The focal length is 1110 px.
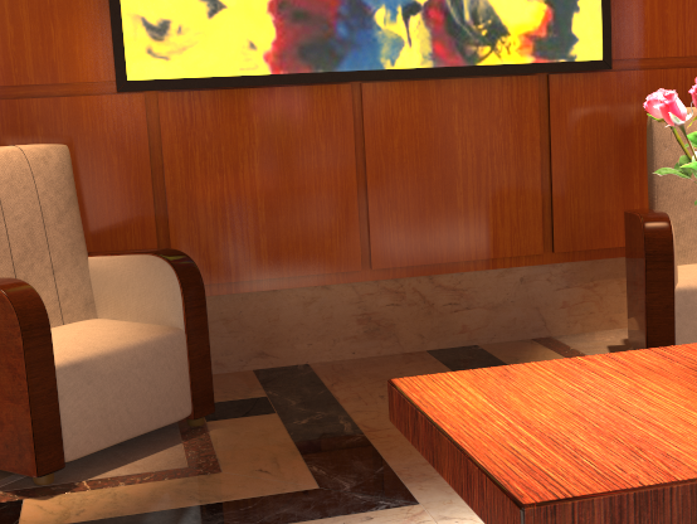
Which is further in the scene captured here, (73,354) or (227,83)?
(227,83)

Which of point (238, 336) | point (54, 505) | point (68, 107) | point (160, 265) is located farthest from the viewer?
point (238, 336)

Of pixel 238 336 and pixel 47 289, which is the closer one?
pixel 47 289

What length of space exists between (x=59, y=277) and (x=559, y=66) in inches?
84.7

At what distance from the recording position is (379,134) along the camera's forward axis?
177 inches

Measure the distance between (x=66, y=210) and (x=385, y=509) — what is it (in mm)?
1609

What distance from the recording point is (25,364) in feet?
10.5

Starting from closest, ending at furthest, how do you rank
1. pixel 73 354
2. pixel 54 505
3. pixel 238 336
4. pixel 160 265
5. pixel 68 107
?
1. pixel 54 505
2. pixel 73 354
3. pixel 160 265
4. pixel 68 107
5. pixel 238 336

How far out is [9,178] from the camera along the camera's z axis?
3.66 m

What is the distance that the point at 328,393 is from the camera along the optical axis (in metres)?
4.11

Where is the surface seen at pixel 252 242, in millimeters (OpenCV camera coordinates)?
(-378, -77, 4436)

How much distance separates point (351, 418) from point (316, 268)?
0.90 meters

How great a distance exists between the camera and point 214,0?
13.9 ft

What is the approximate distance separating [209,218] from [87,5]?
0.90m

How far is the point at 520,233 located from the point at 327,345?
3.07ft

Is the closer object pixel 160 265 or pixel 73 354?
pixel 73 354

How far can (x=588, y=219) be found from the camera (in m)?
4.73

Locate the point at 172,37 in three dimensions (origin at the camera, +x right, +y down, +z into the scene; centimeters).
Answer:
(-65, -84, 421)

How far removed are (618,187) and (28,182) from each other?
243 centimetres

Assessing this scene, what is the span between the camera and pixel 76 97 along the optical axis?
13.9ft

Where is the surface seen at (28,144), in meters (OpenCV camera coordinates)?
(-1.18, -0.43, 4.21)

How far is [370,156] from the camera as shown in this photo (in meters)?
4.49

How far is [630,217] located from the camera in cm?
420
